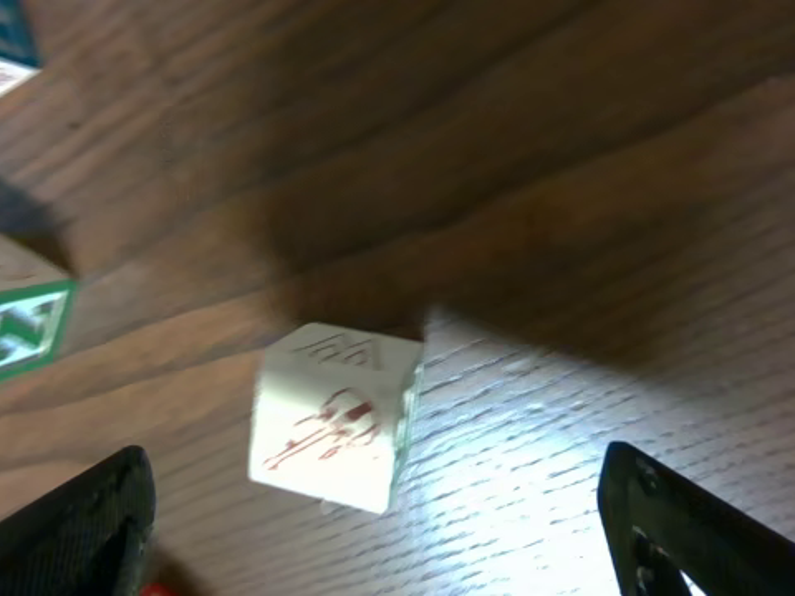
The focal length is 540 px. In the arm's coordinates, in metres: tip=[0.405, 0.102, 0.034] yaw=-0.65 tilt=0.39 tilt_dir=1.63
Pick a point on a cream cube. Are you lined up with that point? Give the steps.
Cream cube: pixel (335, 414)
Where the gripper would land: (383, 459)
Offset right in the image ≈ -0.010 m
Offset up in the image ≈ 0.009 m
Image right, in the arm's axes = (cos(yaw), sin(yaw)) = (cos(-0.65), sin(-0.65)) = (0.796, -0.605)
Image up, in the arm's axes = (-sin(yaw), cos(yaw)) = (0.605, 0.796)
Move = offset right × image right + offset up × image up = -0.010 × (0.796, -0.605) + 0.009 × (0.605, 0.796) = (-0.003, 0.013) m
New position = tip + move = (0.405, 0.102) + (-0.003, 0.013) = (0.402, 0.115) m
Length of the move = √((-0.003)² + 0.013²) = 0.013 m
Lined up (within 0.02 m)? 0.013 < 0.02, so yes
